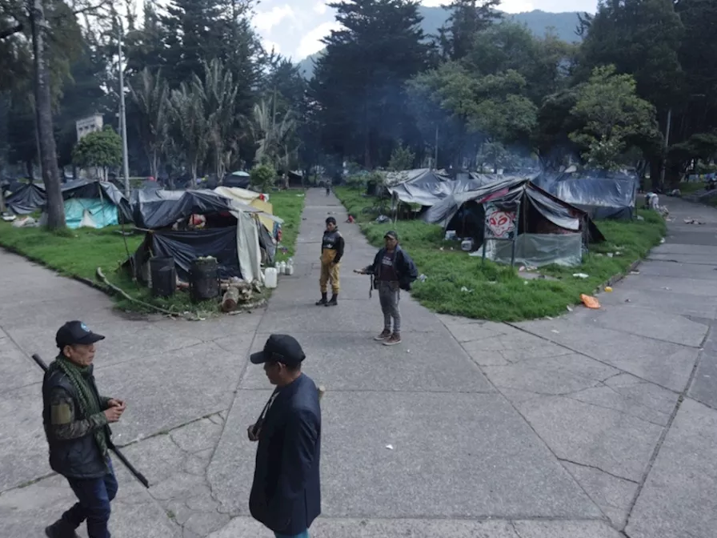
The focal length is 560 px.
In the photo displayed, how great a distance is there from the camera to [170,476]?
466 cm

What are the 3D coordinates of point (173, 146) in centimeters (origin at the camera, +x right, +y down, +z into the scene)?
(-1720, -1139, 5020)

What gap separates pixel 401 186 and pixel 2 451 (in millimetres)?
24134

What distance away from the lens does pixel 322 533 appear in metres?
4.04

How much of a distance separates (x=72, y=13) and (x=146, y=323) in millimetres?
15748

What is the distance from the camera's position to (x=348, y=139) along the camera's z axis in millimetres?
62056

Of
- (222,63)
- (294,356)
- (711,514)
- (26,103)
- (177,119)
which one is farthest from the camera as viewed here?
(222,63)

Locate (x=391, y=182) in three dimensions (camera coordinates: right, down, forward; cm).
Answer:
(183, -498, 3229)

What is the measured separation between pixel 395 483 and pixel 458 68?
45.8 metres

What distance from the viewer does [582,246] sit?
53.7ft

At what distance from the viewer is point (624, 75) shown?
3316 cm

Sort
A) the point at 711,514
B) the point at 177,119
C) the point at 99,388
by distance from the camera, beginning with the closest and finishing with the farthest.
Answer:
the point at 711,514, the point at 99,388, the point at 177,119

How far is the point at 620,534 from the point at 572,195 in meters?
23.3

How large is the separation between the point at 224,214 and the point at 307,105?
195 ft

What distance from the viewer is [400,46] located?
55.6 m

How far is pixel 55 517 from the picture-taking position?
13.2 feet

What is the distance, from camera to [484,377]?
735cm

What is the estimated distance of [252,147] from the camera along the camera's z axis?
2190 inches

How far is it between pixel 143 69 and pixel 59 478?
55267 mm

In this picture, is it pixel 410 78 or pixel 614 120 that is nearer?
pixel 614 120

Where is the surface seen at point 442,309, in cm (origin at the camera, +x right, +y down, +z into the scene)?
(154, 75, 1060)

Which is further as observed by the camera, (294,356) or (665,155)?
(665,155)

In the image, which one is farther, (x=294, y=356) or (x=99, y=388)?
(x=99, y=388)
